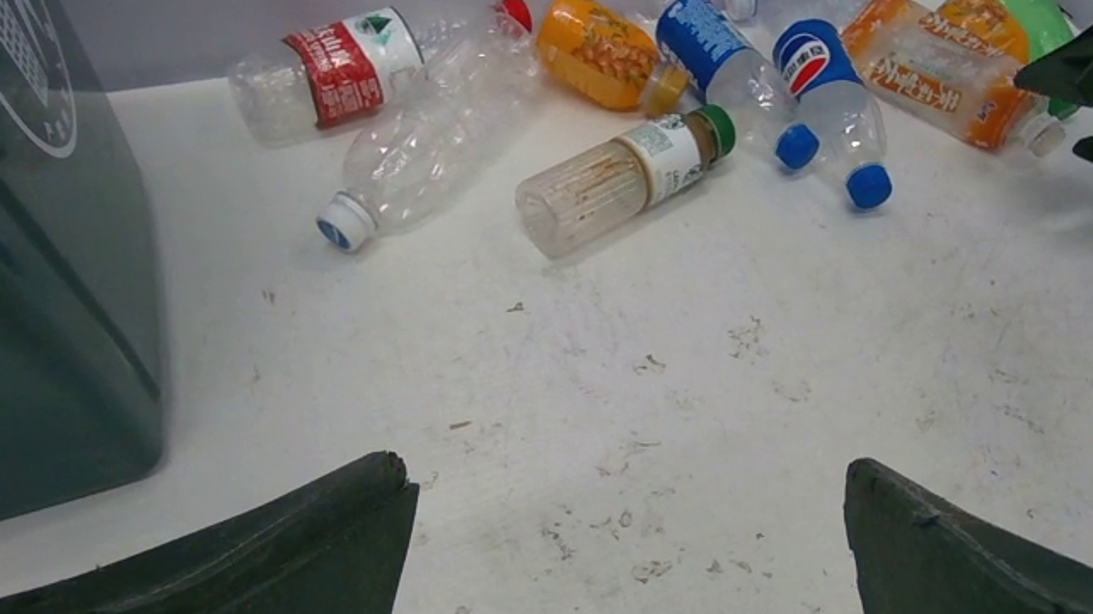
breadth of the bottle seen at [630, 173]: 5.1 cm
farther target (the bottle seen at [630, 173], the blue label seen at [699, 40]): the blue label
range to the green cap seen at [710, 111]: 53.6 cm
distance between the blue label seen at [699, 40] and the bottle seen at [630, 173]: 16.1 cm
